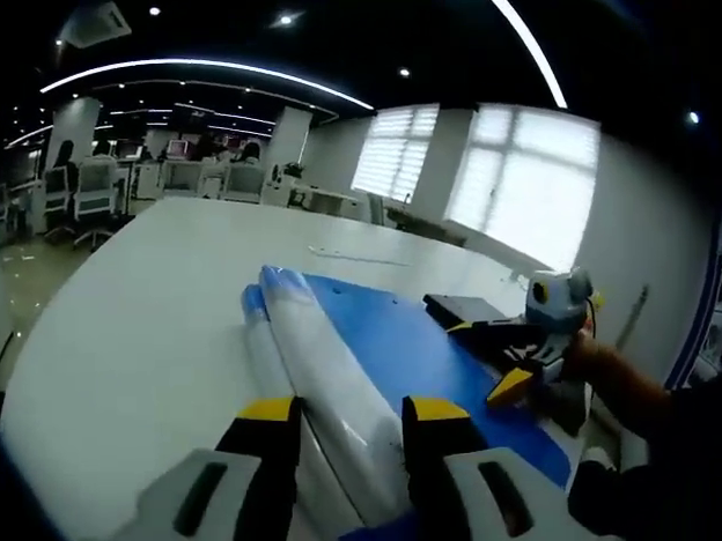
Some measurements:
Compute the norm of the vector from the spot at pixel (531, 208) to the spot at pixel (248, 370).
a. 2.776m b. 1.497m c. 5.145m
a
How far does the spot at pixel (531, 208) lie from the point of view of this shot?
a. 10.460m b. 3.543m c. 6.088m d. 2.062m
d
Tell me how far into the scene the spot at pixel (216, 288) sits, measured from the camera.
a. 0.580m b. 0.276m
b
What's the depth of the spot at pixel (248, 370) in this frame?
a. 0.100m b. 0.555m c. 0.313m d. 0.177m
d
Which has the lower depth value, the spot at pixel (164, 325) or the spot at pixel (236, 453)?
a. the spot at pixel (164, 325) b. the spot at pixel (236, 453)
b
